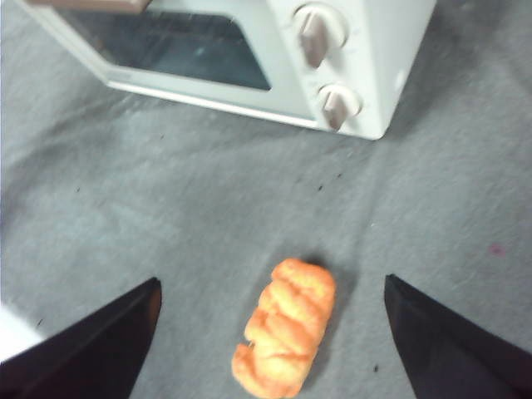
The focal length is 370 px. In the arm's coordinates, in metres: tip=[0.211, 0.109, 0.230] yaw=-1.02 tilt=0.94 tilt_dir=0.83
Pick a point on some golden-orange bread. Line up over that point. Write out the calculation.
Golden-orange bread: pixel (285, 328)
Spot straight below the gripper: (365, 360)
Offset right in the picture ~ -0.051 m
Offset up in the picture ~ 0.018 m
Picture right, in the arm's axes = (cos(yaw), sin(yaw)) = (cos(-1.02), sin(-1.02)) = (0.523, -0.852)
Picture up, in the arm's axes = (-sin(yaw), cos(yaw)) = (0.852, 0.523)
Move = offset right * picture right + offset up * picture up = -0.051 * (0.523, -0.852) + 0.018 * (0.852, 0.523) = (-0.011, 0.053) m
Target = tip + move = (0.211, 0.109) + (-0.011, 0.053) = (0.200, 0.162) m
Distance to move = sqrt((-0.011)**2 + 0.053**2) = 0.054 m
Lined up already (within 0.02 m)? 0.054 >= 0.02, so no
